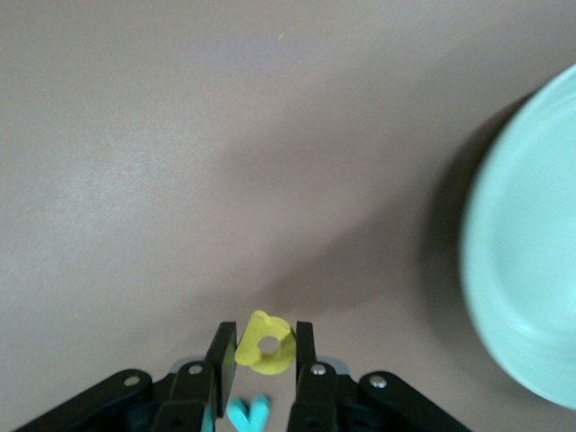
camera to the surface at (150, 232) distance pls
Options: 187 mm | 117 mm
187 mm
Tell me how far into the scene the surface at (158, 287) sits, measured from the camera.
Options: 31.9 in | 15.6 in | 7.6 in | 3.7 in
7.6 in
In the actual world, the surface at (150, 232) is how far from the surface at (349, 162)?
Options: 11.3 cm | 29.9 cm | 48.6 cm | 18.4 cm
11.3 cm
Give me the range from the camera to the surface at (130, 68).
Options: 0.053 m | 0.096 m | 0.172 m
0.172 m
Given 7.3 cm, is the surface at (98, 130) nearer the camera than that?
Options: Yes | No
No
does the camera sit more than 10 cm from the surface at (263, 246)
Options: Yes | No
Yes
